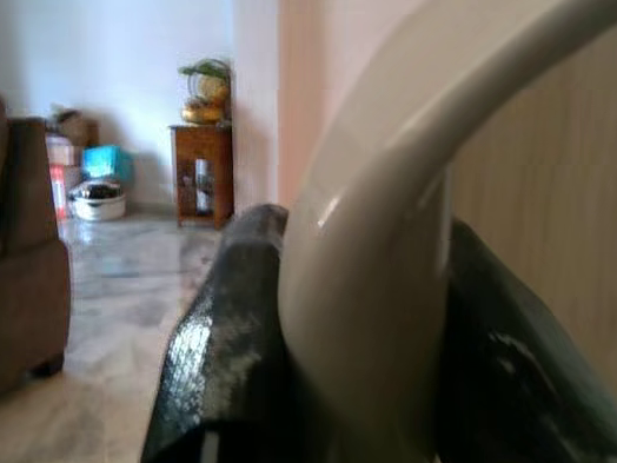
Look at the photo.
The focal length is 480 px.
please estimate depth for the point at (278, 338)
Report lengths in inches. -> Approximately 2.5 in.
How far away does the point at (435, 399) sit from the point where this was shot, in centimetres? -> Approximately 7.0 cm.
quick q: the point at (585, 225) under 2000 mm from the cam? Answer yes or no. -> Yes.
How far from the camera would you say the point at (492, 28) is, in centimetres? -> Approximately 6.8 cm.
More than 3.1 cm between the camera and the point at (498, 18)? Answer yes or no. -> Yes.
